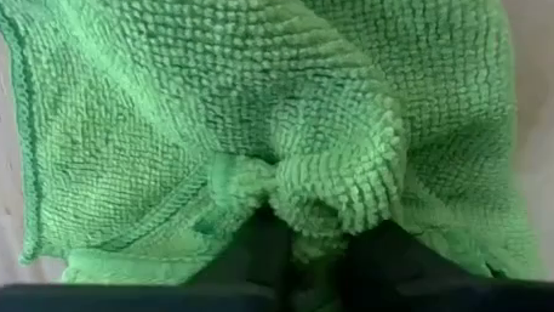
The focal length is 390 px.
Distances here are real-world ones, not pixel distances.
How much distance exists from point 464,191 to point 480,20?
4.2 centimetres

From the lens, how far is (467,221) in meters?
0.099

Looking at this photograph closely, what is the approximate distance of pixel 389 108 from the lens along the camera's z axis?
0.269ft

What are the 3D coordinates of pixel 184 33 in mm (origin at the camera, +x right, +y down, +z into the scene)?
(-19, -25, 80)

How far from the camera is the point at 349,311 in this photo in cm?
8.5

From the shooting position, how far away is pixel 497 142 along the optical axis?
93 mm

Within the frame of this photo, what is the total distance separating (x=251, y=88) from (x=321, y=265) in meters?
0.042

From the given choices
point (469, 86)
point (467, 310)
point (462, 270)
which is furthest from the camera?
point (469, 86)

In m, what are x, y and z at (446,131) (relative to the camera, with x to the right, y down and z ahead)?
(0.040, -0.006, 0.093)

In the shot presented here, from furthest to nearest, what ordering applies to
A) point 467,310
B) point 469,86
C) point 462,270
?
point 469,86 → point 462,270 → point 467,310

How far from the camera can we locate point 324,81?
8.4 cm

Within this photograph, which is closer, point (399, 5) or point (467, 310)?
point (467, 310)

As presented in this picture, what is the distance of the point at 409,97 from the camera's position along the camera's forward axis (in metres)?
0.091

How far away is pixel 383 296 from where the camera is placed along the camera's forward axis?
2.54 inches

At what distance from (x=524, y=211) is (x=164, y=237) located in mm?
98

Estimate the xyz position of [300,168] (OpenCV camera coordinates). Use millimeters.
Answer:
(5, 3, 85)

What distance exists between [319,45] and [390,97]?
0.019 m

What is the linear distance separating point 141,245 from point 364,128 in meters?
0.074

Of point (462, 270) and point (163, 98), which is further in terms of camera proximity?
point (163, 98)

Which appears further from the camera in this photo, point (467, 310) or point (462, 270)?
point (462, 270)

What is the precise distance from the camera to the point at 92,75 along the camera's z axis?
0.342ft

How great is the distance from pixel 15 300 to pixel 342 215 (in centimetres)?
5.7

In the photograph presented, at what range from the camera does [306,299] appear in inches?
3.50
